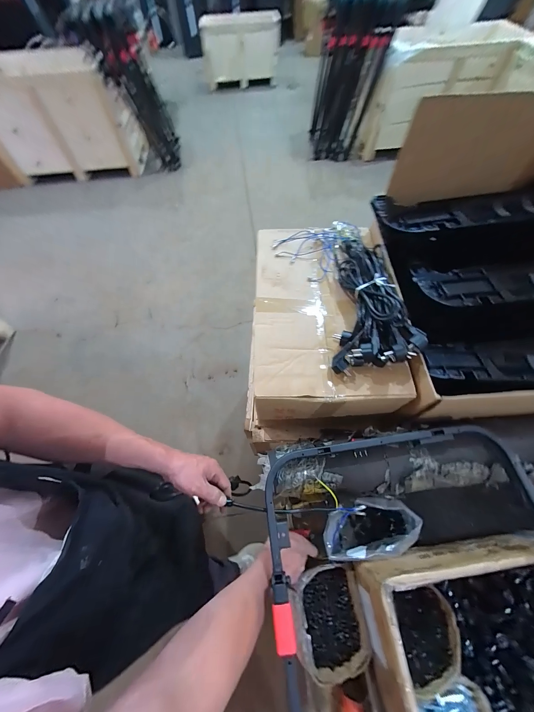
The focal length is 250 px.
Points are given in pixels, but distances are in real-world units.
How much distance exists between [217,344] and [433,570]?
4.830 feet

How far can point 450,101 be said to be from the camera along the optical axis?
0.54 m

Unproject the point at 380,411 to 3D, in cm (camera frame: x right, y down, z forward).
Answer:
(27.3, 13.4, 60.6)

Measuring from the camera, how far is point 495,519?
2.108 ft

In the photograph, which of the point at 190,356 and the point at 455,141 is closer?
the point at 455,141

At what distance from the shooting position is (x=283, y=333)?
0.61 meters

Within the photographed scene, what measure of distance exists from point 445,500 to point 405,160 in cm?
90.7

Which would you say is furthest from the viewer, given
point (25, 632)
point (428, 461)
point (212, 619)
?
point (428, 461)

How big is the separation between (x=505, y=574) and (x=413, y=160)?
1.00 metres

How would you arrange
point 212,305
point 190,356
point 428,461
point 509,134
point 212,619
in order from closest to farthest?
point 212,619 < point 428,461 < point 509,134 < point 190,356 < point 212,305

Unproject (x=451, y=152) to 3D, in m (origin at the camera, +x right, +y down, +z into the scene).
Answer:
(0.472, -0.522, 0.647)

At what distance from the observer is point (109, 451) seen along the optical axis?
42.2 cm

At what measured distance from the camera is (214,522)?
3.956ft

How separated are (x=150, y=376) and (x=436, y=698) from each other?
165.9 centimetres

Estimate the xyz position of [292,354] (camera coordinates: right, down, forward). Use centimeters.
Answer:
(5.9, -0.3, 58.4)

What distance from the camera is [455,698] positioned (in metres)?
0.46

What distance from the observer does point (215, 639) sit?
31.8 centimetres

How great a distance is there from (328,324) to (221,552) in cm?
114.9

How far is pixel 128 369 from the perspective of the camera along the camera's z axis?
5.455 ft

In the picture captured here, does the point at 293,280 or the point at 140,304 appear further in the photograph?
the point at 140,304

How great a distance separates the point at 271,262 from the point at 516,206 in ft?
2.06

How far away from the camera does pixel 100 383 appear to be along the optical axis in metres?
1.60
